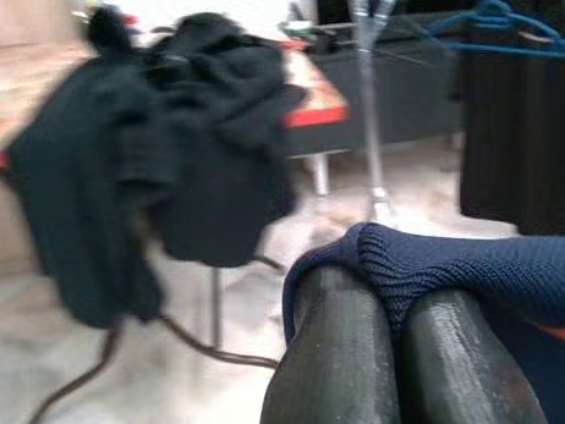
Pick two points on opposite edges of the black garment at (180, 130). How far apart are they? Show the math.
Actual size ≈ 43.4 cm
Endpoints: (66, 305), (243, 34)
Size in the image = √((243 − 66)² + (305 − 34)²) = 324 px
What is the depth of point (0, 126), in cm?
65.2
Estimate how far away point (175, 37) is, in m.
0.731
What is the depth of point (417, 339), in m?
0.070
